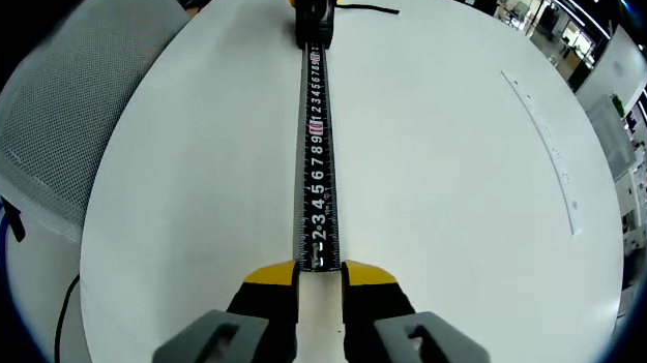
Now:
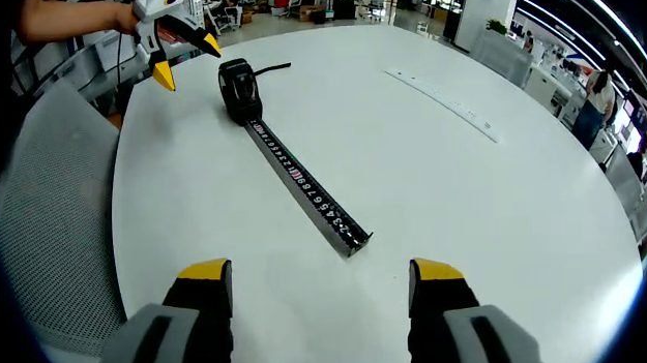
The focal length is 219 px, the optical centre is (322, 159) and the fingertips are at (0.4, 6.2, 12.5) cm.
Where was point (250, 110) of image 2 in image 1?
[317, 34]
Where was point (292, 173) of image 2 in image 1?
[313, 124]
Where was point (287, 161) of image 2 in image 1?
[318, 107]
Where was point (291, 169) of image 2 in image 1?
[316, 118]
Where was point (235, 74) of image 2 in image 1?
out of view
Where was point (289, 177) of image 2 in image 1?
[304, 127]
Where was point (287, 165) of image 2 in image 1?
[313, 112]
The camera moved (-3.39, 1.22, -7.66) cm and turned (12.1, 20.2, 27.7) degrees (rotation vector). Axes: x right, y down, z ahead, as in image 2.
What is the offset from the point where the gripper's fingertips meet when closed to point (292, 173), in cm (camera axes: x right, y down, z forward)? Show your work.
Match in image 1: (313, 124)
Lens distortion: small
Corrected for the turn = (313, 124) rotated by (-12.1, -20.2, -27.7) degrees = (229, 197)
Shift in x = 229 - 292 = -63 px
Pixels from centre = 229 - 322 = -93 px
Depth = (focal length * move right - pixels from centre * move ahead) / shift = (219 * (-3.39) - (-93) * (-7.66)) / (-63) = (-742.41 - 712.38) / (-63) = -1454.79 / (-63) = 23.1 cm
Right of the camera = (x - centre x) * depth / focal length = (292 - 322) * 23.1 / 219 = -3.2 cm
Down from the camera = (y - centre y) * depth / focal length = (173 - 159) * 23.1 / 219 = 1.5 cm
Offset = (right, down, depth) - fingertips = (-3.2, 1.5, 23.1) - (0.4, 6.2, 12.5) = (-3.6, -4.7, 10.6) cm
If I closed now, would that point be between the fingertips? no
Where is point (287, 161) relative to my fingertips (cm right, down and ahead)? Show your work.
Match in image 1: (318, 107)
Lens distortion: small
Corrected for the turn = (318, 107) rotated by (-12.1, -20.2, -27.7) degrees = (226, 178)
Shift in x = 226 - 287 = -61 px
Pixels from centre = 226 - 322 = -96 px
Depth = (focal length * move right - pixels from centre * move ahead) / shift = (219 * (-3.39) - (-96) * (-7.66)) / (-61) = (-742.41 - 735.36) / (-61) = -1477.77 / (-61) = 24.2 cm
Right of the camera = (x - centre x) * depth / focal length = (287 - 322) * 24.2 / 219 = -3.9 cm
Down from the camera = (y - centre y) * depth / focal length = (161 - 159) * 24.2 / 219 = 0.2 cm
Offset = (right, down, depth) - fingertips = (-3.9, 0.2, 24.2) - (0.4, 6.2, 12.5) = (-4.3, -6.0, 11.7) cm
If I closed now, would that point be between the fingertips? no
